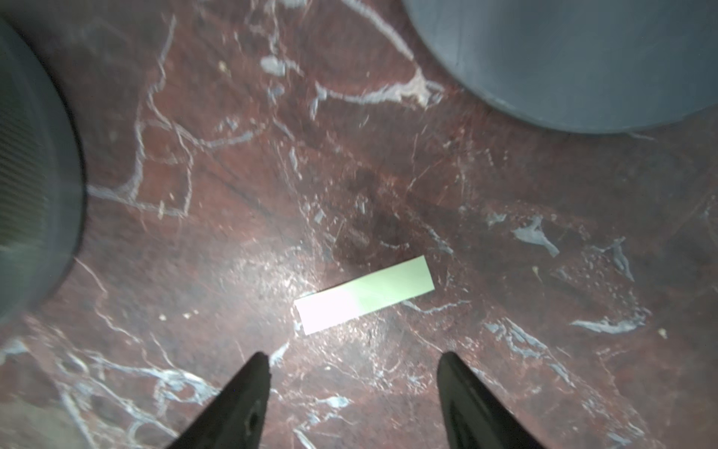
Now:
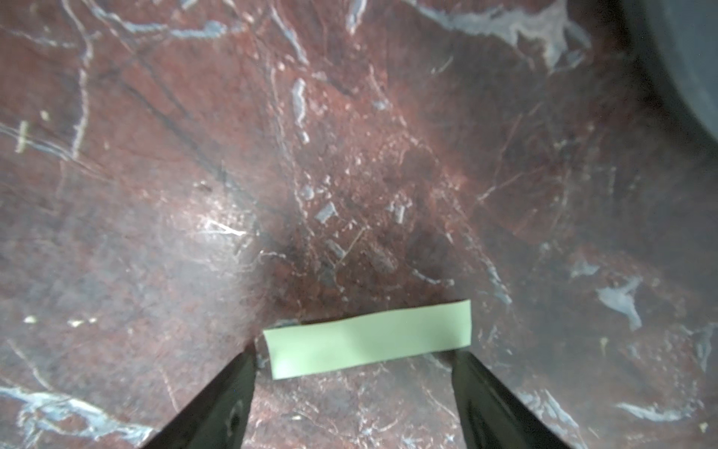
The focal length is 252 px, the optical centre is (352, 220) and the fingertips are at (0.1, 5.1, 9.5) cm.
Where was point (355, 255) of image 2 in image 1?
[341, 239]
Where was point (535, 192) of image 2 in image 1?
[442, 175]
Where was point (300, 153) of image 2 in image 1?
[298, 185]
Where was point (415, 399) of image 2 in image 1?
[408, 340]
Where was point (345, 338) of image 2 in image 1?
[347, 297]
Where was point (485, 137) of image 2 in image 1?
[400, 151]
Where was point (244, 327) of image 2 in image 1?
[283, 301]
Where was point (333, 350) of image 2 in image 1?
[340, 308]
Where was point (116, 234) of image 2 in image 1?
[207, 254]
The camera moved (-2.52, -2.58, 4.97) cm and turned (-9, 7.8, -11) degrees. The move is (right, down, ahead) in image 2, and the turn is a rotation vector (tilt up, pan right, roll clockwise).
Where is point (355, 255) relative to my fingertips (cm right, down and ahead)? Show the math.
In image 1: (341, 239)
Lens distortion: small
Without the rotation = (341, 239) rotated by (9, -7.8, 11) degrees = (307, 194)
Parallax in y = 194 − 255 = -61 px
Pixels from centre = 194 − 220 = -26 px
Depth = (focal length × move down − pixels from centre × move ahead) ÷ parallax = (252 × (-2.58) − (-26) × 4.97) ÷ (-61) = (-650.16 − (-129.22)) ÷ (-61) = -520.94 ÷ (-61) = 8.5 cm
Right of the camera = (x − centre x) × depth ÷ focal length = (355 − 352) × 8.5 ÷ 252 = 0.1 cm
Down from the camera = (y − centre y) × depth ÷ focal length = (255 − 220) × 8.5 ÷ 252 = 1.2 cm
From the fingertips = (right, down, depth) − fingertips = (0.1, 1.2, 8.5) − (0.1, 5.1, 9.5) = (0.0, -3.9, -1.0) cm
Between the fingers? no
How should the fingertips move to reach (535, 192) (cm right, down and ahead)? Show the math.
In image 1: (442, 175)
Lens distortion: small
Without the rotation = (442, 175) rotated by (9, -7.8, 11) degrees = (418, 151)
Parallax in x = 418 − 535 = -117 px
Pixels from centre = 418 − 352 = 66 px
Depth = (focal length × move right − pixels from centre × move ahead) ÷ parallax = (252 × (-2.52) − 66 × 4.97) ÷ (-117) = (-635.04 − 328.02) ÷ (-117) = -963.06 ÷ (-117) = 8.2 cm
Right of the camera = (x − centre x) × depth ÷ focal length = (535 − 352) × 8.2 ÷ 252 = 6.0 cm
Down from the camera = (y − centre y) × depth ÷ focal length = (192 − 220) × 8.2 ÷ 252 = -0.9 cm
From the fingertips = (right, down, depth) − fingertips = (6.0, -0.9, 8.2) − (0.1, 5.1, 9.5) = (5.9, -6.0, -1.3) cm
Between the fingers? no
